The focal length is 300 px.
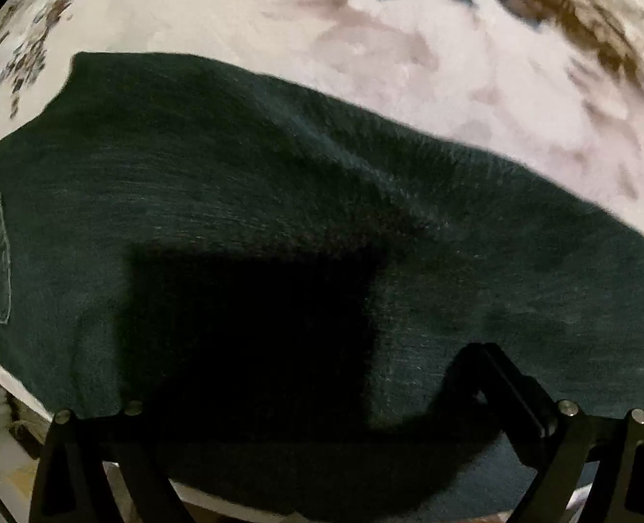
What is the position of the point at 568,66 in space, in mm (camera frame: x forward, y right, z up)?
(136, 194, 159)

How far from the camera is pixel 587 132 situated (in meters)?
0.13

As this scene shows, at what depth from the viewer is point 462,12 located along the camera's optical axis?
0.14 m

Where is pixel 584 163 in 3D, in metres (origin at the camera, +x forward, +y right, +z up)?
(0.127, 0.165, 0.063)

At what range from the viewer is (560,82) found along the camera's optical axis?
13.4 cm

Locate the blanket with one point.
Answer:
(445, 72)

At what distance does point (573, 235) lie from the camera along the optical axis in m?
0.12

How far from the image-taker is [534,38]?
0.458ft

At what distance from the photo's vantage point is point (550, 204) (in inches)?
5.01

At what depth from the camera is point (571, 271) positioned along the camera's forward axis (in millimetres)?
124

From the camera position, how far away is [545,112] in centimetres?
13.1
